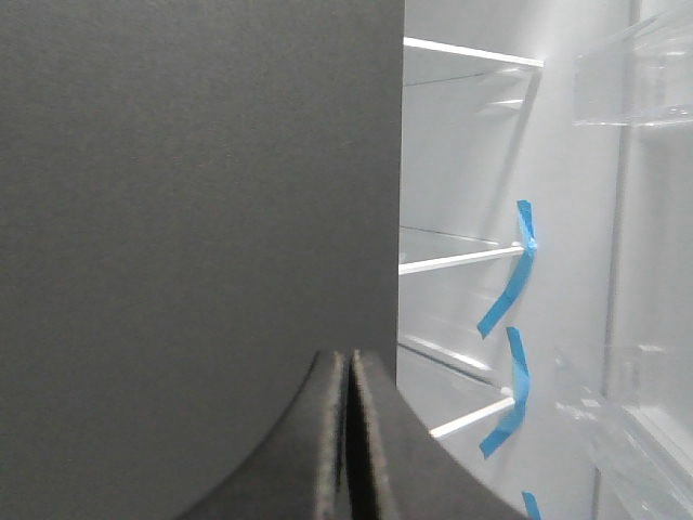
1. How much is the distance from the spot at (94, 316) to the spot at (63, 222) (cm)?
roughly 5.4 cm
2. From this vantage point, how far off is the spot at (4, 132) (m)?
roughly 0.251 m
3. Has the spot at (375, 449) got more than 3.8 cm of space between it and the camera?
yes
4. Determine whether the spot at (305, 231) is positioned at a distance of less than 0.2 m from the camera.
no
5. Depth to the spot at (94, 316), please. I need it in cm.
roughly 28.9 cm
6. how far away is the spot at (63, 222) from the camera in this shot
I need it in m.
roughly 0.272 m
